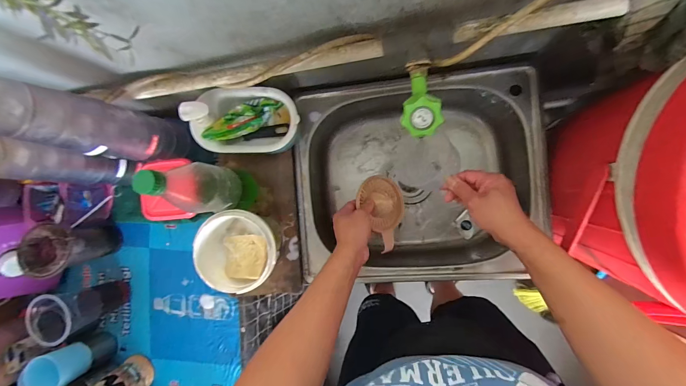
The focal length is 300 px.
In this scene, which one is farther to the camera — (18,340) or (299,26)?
(18,340)

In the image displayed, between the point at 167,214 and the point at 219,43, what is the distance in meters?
0.318

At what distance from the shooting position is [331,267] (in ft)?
1.489

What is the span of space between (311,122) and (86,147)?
36.7 cm

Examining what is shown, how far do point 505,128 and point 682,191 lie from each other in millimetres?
395

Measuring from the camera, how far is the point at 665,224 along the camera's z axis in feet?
1.026

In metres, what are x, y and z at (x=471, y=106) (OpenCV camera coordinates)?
(0.293, -0.196, 0.684)

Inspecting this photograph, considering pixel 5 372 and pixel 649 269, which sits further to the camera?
pixel 5 372

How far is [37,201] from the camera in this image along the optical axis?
1.985 feet

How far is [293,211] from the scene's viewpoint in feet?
2.018

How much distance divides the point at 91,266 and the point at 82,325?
13.4 cm

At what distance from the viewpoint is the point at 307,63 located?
42.1 cm

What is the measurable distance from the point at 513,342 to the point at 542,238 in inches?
13.05

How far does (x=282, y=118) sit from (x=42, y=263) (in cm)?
55.3

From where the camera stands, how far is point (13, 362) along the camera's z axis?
0.624 m

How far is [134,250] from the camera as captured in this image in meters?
0.692

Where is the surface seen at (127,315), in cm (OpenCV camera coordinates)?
(-49.2, 27.9, 68.6)

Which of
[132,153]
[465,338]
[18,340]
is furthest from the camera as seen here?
[18,340]

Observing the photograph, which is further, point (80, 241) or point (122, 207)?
point (122, 207)

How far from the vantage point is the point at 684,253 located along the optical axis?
30.4cm

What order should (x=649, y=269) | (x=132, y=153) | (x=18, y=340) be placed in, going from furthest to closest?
(x=18, y=340), (x=132, y=153), (x=649, y=269)

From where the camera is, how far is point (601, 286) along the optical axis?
33.4cm

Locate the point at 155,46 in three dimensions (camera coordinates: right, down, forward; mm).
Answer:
(-266, -209, 427)
